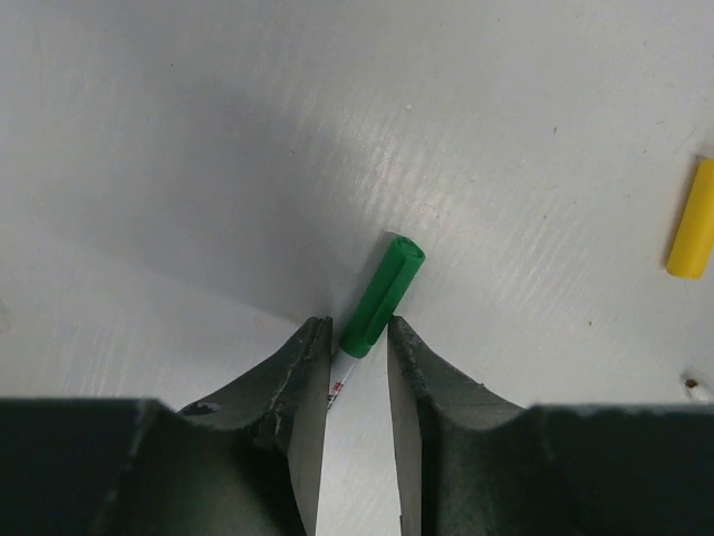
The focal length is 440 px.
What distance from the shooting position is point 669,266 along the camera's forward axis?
0.16 m

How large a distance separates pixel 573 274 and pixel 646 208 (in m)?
0.03

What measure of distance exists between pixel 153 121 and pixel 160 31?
2.3 cm

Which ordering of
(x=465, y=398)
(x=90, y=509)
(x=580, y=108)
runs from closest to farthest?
1. (x=90, y=509)
2. (x=465, y=398)
3. (x=580, y=108)

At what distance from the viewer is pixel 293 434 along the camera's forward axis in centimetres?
7.1

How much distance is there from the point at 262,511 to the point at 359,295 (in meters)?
0.09

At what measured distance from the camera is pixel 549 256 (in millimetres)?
154

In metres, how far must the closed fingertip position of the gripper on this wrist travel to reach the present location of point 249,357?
0.04

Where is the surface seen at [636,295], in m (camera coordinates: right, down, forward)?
(0.106, 0.009, 0.165)

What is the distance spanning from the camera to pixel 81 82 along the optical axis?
0.12 meters

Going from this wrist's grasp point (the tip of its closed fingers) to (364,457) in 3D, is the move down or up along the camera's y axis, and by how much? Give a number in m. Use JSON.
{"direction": "down", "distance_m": 0.055}

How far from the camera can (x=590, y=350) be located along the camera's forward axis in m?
0.17

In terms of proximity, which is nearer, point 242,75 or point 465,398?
point 465,398

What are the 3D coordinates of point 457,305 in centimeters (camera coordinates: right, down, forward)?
(3.6, 1.2, 15.6)

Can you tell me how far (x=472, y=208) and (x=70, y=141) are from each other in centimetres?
12.1

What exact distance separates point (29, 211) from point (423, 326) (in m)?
0.13

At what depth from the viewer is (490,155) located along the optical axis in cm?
13.9

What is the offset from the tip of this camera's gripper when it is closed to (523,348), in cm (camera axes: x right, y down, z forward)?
(6.3, 1.1, 1.7)

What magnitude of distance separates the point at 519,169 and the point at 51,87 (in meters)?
0.14

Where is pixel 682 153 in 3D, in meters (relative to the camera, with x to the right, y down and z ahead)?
(0.111, -0.041, 0.148)

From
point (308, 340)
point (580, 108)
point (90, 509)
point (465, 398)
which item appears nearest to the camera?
point (90, 509)

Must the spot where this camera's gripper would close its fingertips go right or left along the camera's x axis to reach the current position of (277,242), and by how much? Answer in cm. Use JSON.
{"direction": "left", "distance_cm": 2.6}

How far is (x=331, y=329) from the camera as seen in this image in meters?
0.15

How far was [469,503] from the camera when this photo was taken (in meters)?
0.05

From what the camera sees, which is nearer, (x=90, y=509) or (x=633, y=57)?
(x=90, y=509)

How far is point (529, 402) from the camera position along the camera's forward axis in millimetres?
175

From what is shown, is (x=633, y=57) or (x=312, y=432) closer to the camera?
(x=312, y=432)
